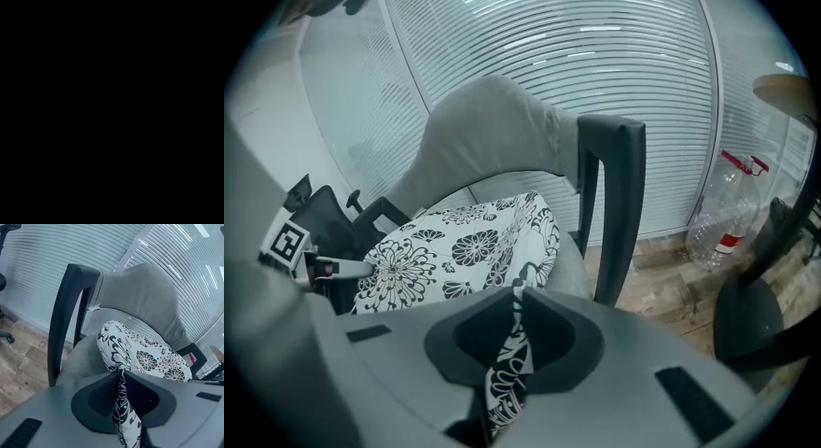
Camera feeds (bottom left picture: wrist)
Q: Depth reading at the surface at (147, 391), in cm?
A: 6.1 cm
Q: For this photo, is the surface at (166, 330) or the surface at (190, 350) closer to the camera?
A: the surface at (190, 350)
Q: Where along the depth axis is the surface at (161, 331), counting from the camera, in cm?
A: 39.4 cm
